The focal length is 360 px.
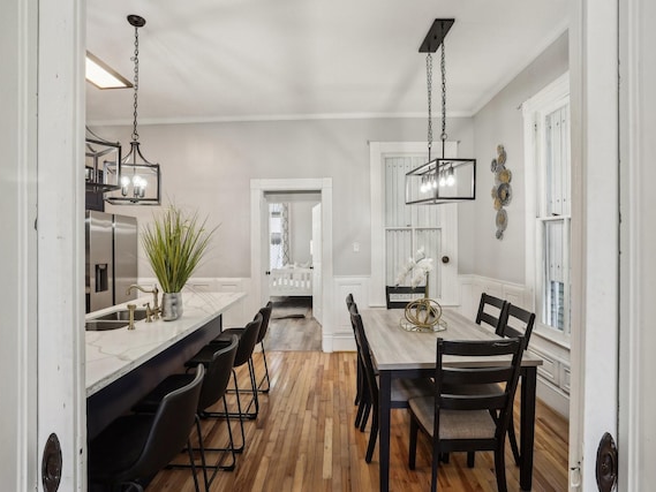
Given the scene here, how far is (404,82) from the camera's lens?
11.7ft

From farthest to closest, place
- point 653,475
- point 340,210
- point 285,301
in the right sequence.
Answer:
1. point 285,301
2. point 340,210
3. point 653,475

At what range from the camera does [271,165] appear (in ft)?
14.7

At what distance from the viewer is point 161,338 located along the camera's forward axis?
1869mm

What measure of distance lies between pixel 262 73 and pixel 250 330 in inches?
95.4

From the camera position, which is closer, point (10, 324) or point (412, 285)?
point (10, 324)

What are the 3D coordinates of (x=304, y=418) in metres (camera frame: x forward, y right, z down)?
(2.70, -0.18, 1.31)

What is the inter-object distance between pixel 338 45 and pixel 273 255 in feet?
21.7

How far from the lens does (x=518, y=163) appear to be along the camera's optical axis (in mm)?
3287

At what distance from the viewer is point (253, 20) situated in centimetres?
254

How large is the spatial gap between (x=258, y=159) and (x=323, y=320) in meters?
2.18

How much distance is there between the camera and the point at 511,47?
116 inches

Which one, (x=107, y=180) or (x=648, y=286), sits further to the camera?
(x=107, y=180)

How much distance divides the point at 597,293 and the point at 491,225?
353 centimetres

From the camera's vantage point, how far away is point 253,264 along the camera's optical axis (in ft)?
14.6

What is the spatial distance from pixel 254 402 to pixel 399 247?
2.49 meters

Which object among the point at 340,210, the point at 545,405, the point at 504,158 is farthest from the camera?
the point at 340,210

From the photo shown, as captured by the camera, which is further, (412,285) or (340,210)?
(340,210)

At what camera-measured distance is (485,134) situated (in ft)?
13.1

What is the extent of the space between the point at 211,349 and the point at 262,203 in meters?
2.32

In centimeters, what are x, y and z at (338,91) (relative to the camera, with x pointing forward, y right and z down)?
(376, 11, -163)

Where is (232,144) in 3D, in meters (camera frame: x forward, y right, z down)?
(4.49, -1.21, -1.28)

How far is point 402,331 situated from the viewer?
2399 mm
